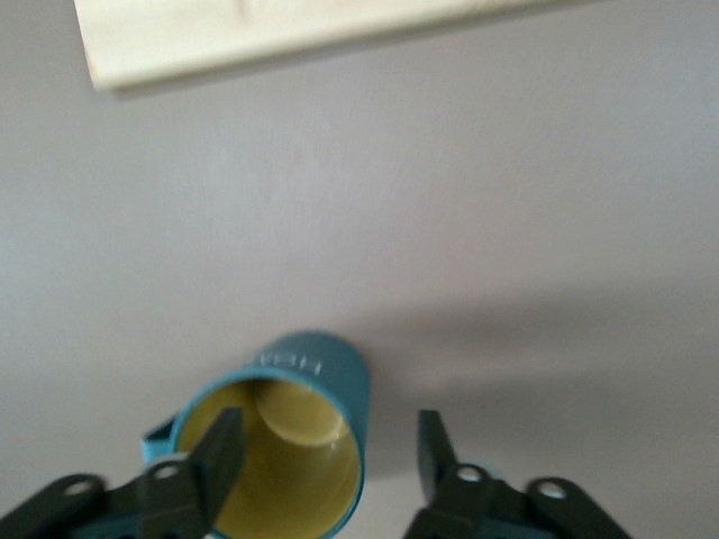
Is the cup located at (x=290, y=463) leftward or rightward of the gripper?
(A) right
(B) left
(B)
In the camera on the hand, the cup located at (x=290, y=463) is how much up or down from the gripper center line?
(A) 5.9 centimetres up
(B) 5.9 centimetres down
(B)
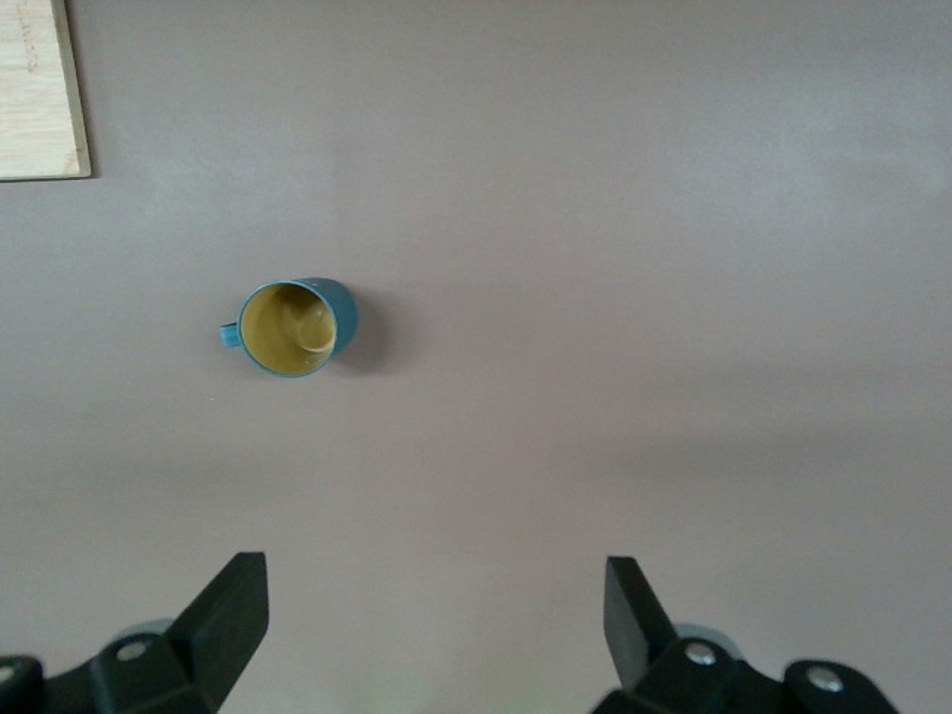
Is the cup located at (x=295, y=323) leftward or rightward of the gripper?
(A) left
(B) right
(A)
In the camera on the hand, the handle located at (x=229, y=335) is how much up or down from the gripper center line?
(A) 4.2 centimetres up
(B) 4.2 centimetres down
(A)
